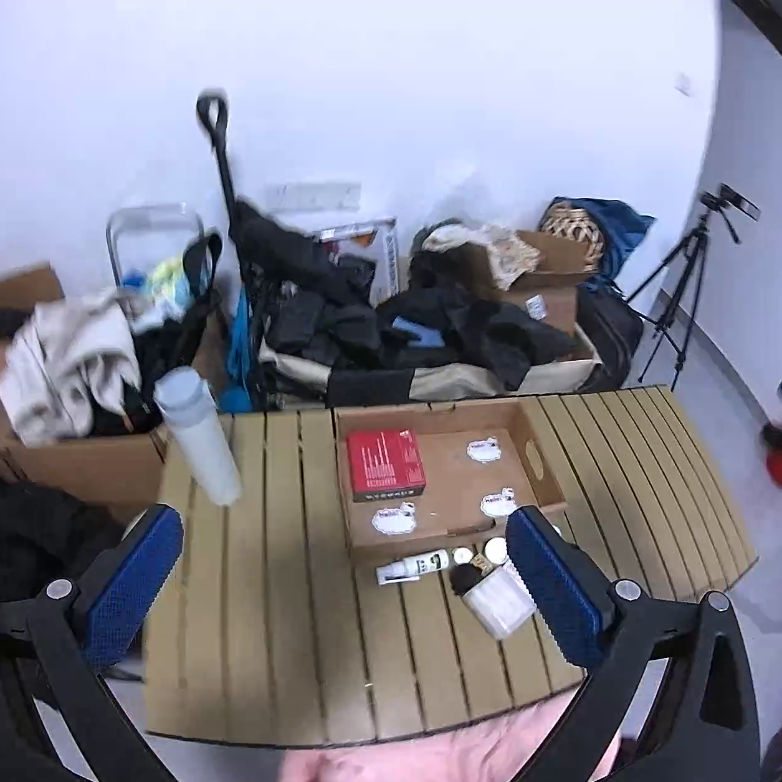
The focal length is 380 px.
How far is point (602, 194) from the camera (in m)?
0.89
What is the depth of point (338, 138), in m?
0.80
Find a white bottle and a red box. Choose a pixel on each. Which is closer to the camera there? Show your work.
White bottle: at (184, 397), depth: about 38.3 cm
Red box: at (384, 462), depth: about 54.5 cm
Compare the depths: 38.3 < 54.5
Closer to the camera: white bottle
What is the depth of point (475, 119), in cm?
76.2
